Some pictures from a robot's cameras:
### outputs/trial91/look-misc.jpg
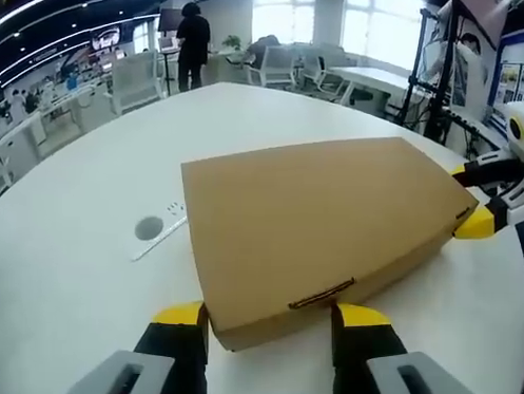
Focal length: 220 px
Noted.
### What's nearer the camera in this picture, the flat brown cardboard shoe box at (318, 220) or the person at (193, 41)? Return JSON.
{"result": "flat brown cardboard shoe box"}

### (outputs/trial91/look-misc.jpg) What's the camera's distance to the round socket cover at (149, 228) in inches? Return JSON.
{"result_in": 10}

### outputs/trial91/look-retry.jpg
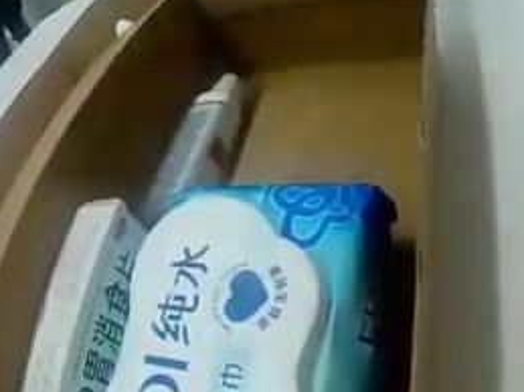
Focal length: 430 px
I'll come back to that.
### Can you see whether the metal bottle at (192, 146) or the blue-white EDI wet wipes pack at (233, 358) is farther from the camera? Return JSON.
{"result": "metal bottle"}

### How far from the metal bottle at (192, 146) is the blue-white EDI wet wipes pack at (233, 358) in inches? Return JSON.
{"result_in": 5}

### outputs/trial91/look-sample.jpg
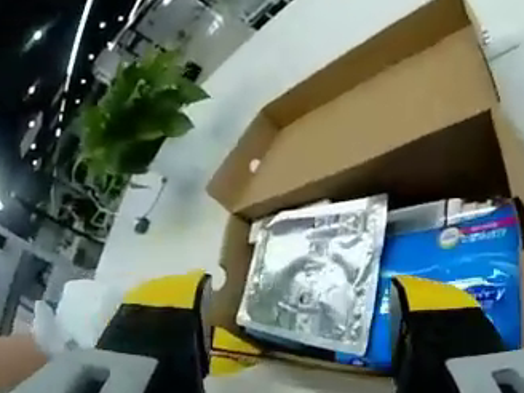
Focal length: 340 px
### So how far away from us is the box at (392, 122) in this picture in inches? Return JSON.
{"result_in": 10}

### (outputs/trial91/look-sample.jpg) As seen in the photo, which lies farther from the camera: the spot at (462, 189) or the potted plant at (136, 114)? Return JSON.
{"result": "potted plant at (136, 114)"}

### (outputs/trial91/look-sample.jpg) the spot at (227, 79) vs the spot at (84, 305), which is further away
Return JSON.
{"result": "spot at (227, 79)"}

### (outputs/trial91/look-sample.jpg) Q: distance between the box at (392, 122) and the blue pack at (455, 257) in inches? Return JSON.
{"result_in": 5}

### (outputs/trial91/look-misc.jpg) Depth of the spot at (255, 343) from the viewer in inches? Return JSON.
{"result_in": 5}

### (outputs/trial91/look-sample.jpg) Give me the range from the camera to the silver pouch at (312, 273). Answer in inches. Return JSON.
{"result_in": 11}

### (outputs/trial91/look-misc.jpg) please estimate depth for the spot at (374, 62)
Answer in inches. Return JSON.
{"result_in": 132}

